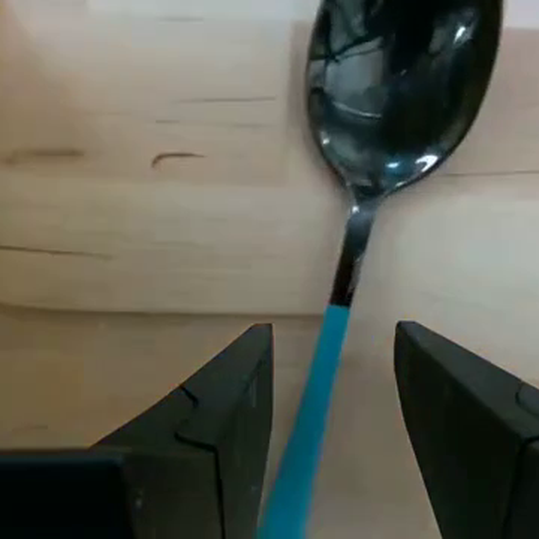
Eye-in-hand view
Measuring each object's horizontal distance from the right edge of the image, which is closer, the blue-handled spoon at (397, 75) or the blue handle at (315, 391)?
the blue-handled spoon

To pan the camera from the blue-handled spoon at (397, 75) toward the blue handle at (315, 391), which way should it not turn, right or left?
right

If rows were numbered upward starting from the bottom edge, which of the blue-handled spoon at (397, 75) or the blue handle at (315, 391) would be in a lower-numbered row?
the blue handle

